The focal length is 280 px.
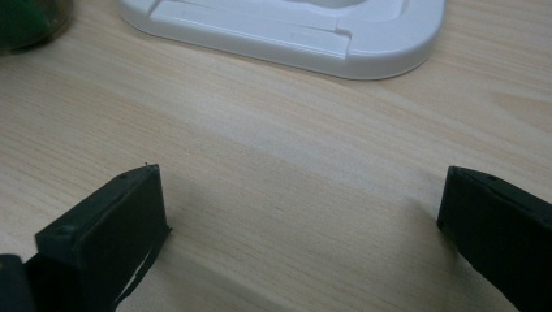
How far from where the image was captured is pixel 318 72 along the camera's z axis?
127 millimetres

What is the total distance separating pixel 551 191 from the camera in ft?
0.332

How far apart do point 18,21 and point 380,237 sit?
0.584 feet

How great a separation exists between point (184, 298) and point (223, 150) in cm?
5.2

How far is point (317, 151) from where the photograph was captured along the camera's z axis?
0.359ft

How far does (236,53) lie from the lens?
13.2cm

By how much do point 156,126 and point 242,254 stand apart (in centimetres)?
6.2

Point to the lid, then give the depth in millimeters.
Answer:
[287, 30], 125 millimeters

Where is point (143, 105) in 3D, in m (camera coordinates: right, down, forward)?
(-0.056, -0.021, 0.120)

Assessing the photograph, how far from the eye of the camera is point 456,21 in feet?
0.469

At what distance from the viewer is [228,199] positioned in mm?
101

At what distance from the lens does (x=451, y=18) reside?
143mm

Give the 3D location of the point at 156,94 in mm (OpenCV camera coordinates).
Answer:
(-52, -27, 123)

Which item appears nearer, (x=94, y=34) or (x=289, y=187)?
(x=289, y=187)

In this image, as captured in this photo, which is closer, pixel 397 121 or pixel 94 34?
pixel 397 121

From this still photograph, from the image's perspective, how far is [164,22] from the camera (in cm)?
13.1

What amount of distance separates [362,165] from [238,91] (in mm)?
60

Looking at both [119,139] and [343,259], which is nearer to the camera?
[343,259]
